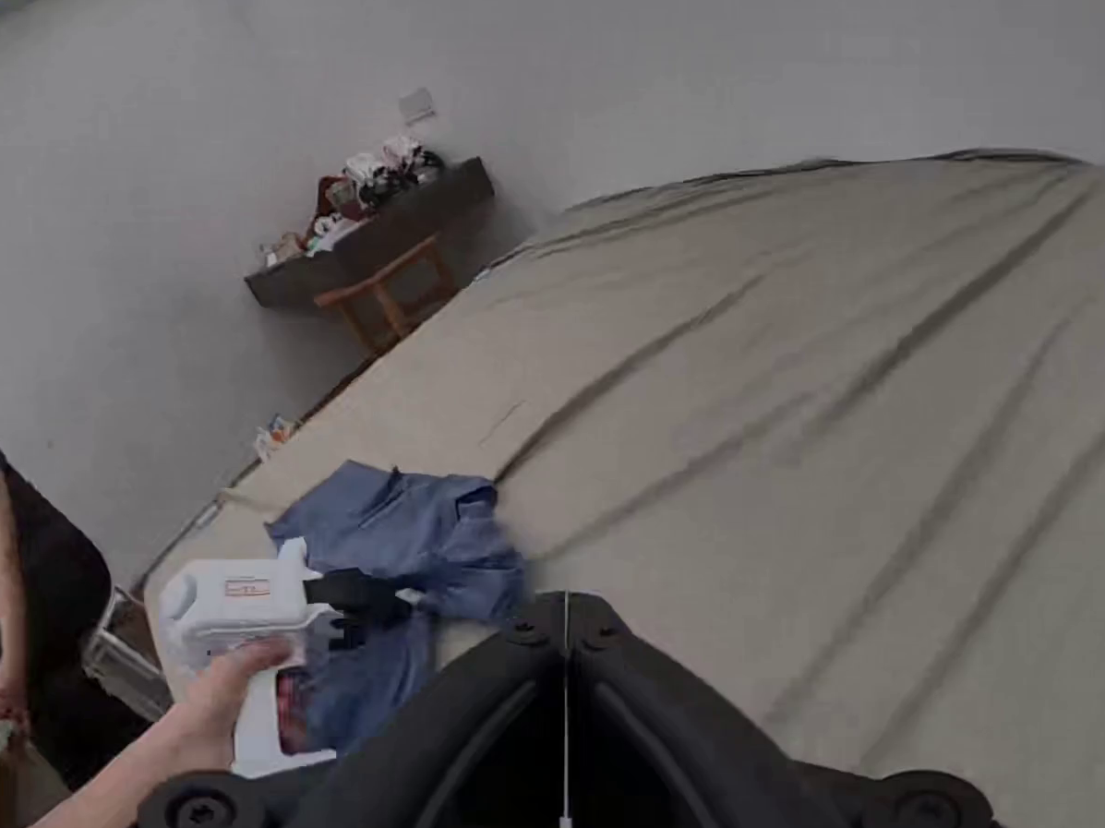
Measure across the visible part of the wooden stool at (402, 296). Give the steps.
Actual size ≈ 37.3 cm
Edge pixels: (349, 325), (449, 272)
Size in pixels = √((449 − 349)² + (325 − 272)²) = 113 px
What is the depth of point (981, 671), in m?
0.232
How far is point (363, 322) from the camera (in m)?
1.602
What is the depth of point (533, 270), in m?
1.158
